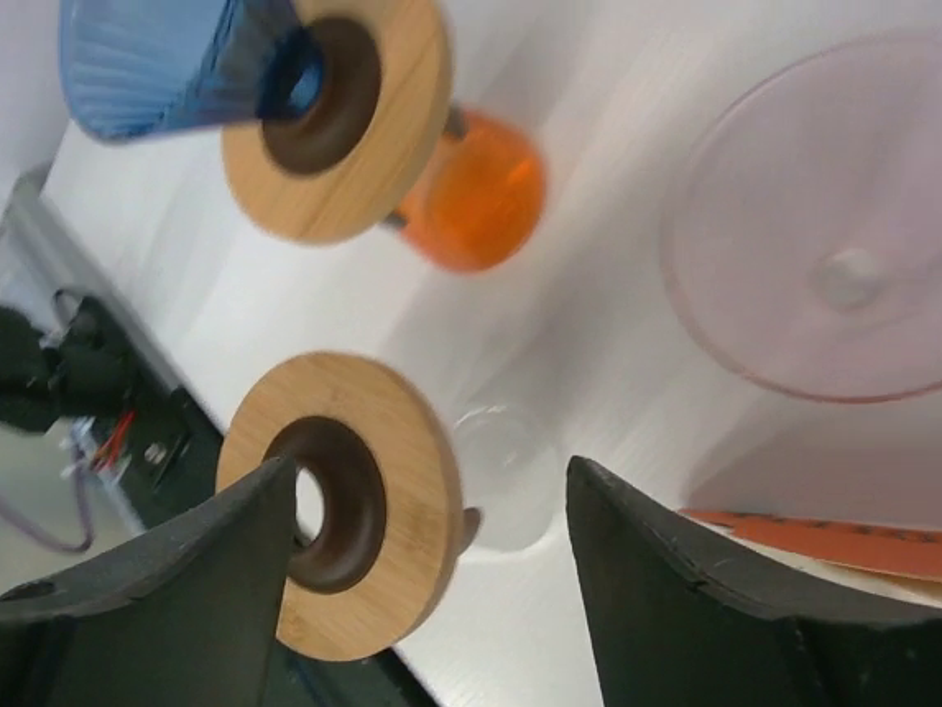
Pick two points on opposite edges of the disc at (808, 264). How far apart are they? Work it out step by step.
Actual size ≈ 15.5 cm
Edge pixels: (808, 60), (808, 397)
Size in the image = 397 - 60 = 337 px
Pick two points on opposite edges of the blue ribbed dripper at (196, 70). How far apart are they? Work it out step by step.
Actual size ≈ 9.2 cm
Edge pixels: (61, 70), (323, 70)
Size in the image = 323 - 61 = 262 px
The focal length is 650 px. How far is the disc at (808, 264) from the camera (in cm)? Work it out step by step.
Depth = focal length × actual size / size in the image = 650 × 15.5 / 337 = 29.9 cm
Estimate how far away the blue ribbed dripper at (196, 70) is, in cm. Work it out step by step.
Depth = focal length × actual size / size in the image = 650 × 9.2 / 262 = 22.8 cm
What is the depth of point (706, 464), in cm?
31.0
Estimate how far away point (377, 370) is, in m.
0.24
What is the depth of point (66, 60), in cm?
22.3
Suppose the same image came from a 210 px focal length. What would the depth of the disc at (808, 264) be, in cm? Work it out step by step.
Depth = focal length × actual size / size in the image = 210 × 15.5 / 337 = 9.7 cm
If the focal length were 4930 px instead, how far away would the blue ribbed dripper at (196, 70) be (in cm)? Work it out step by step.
Depth = focal length × actual size / size in the image = 4930 × 9.2 / 262 = 173.1 cm
